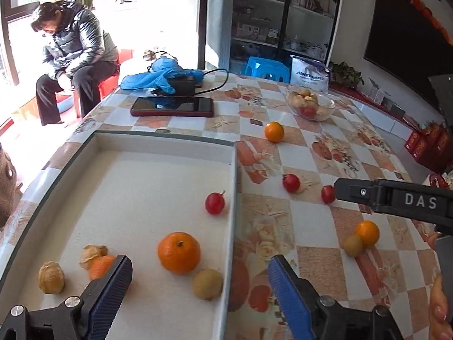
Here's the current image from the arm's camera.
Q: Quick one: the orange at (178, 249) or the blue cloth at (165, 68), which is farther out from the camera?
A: blue cloth
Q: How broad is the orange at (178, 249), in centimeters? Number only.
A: 3.5
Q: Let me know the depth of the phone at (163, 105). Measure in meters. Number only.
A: 0.379
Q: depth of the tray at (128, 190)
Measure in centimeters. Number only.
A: 24.7
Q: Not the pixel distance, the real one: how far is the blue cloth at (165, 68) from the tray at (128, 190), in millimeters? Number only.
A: 324
